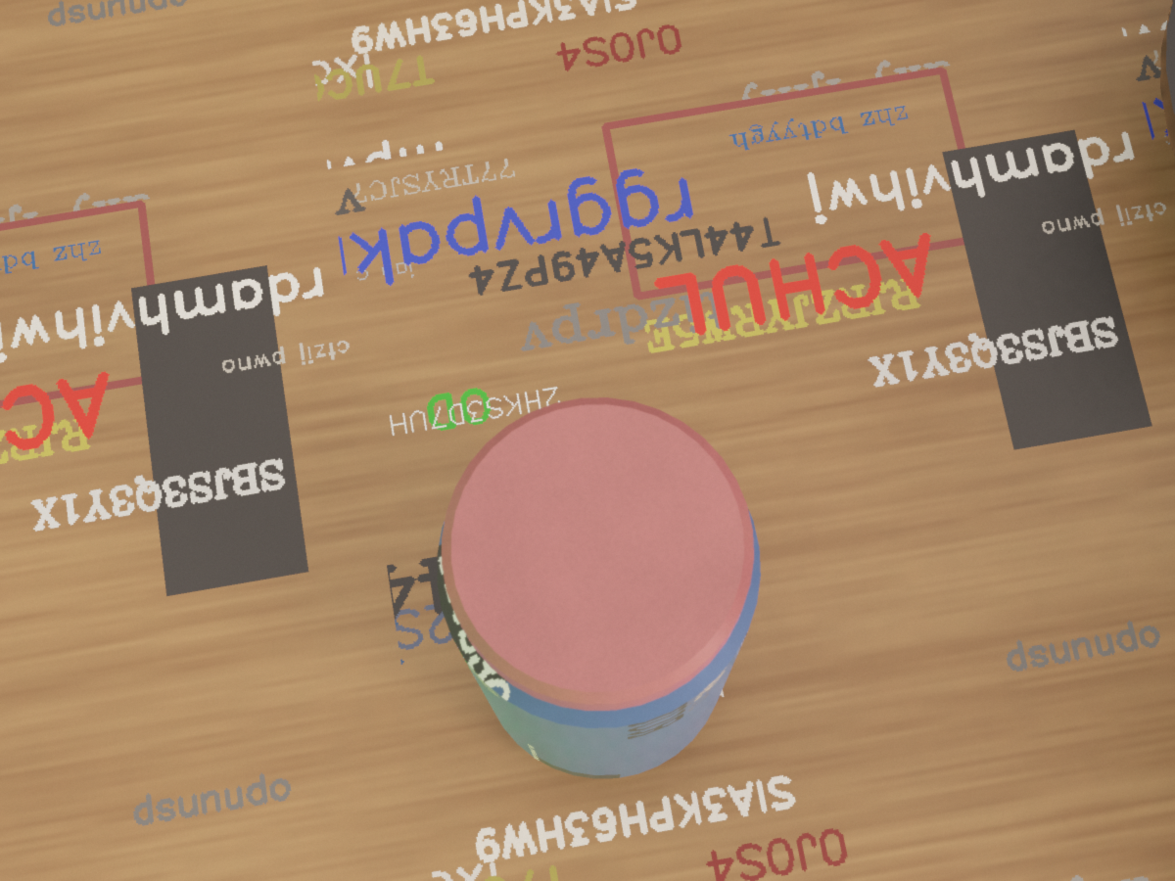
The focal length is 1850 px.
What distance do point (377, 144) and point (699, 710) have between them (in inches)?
8.46

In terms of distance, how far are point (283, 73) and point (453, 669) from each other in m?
0.184

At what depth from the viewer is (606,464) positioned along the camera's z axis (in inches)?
14.03

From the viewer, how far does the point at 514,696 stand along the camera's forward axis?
364mm

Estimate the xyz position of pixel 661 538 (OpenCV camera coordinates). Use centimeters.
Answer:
(1.4, 1.9, 35.2)

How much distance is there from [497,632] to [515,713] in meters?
0.039

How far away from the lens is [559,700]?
1.140 feet

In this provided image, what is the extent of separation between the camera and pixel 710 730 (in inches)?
19.45

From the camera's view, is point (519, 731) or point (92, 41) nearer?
point (519, 731)

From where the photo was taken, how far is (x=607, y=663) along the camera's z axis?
0.347 m

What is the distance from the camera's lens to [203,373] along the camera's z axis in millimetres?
522

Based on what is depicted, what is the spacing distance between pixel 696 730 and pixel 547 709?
11.1 centimetres

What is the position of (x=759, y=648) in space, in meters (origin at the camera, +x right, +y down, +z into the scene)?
(0.047, 0.056, 0.499)

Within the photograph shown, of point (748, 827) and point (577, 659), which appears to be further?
point (748, 827)

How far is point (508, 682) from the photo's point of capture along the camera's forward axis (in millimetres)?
363

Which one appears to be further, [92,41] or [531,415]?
[92,41]

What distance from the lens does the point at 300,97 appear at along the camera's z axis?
543mm
